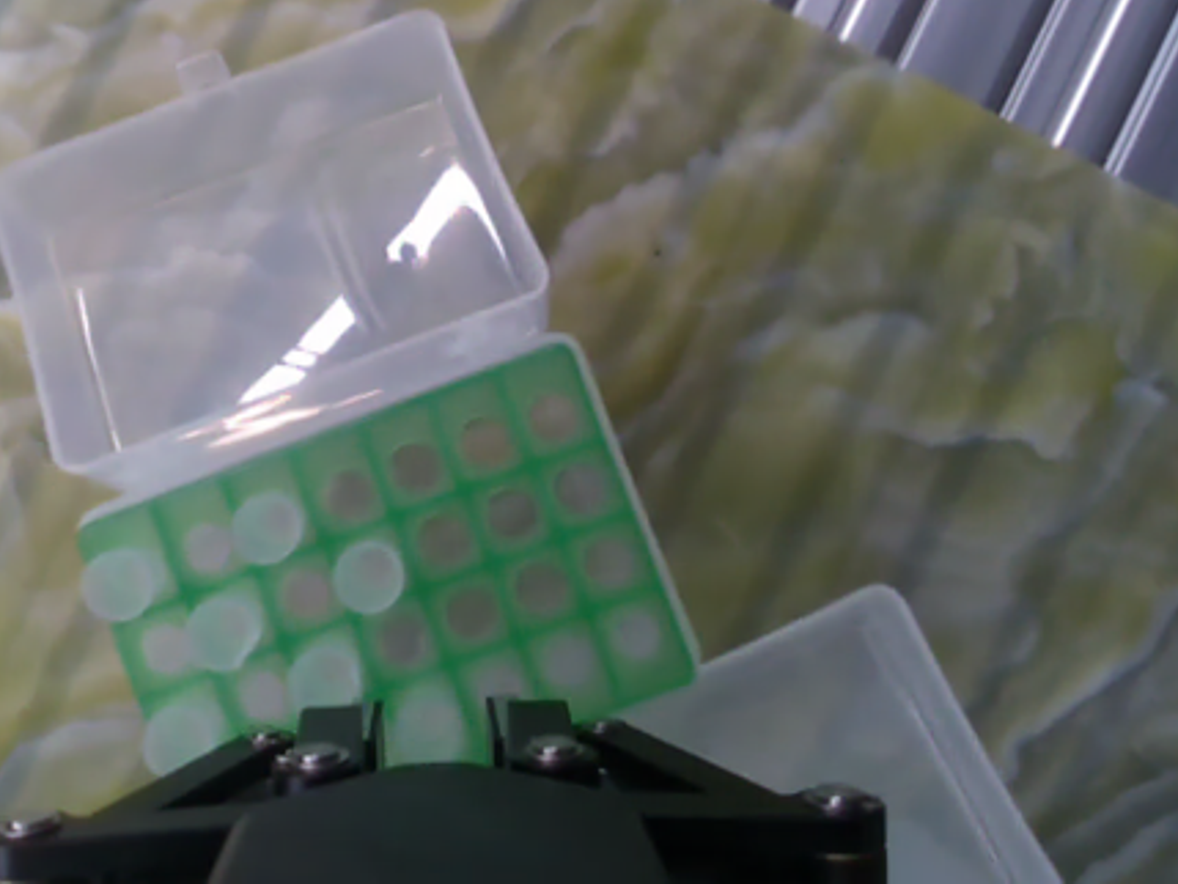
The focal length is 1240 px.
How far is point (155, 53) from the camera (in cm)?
41.5
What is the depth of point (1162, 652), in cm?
41.4
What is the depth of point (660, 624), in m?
0.282
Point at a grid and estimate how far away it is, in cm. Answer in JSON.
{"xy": [410, 566], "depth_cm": 27.8}
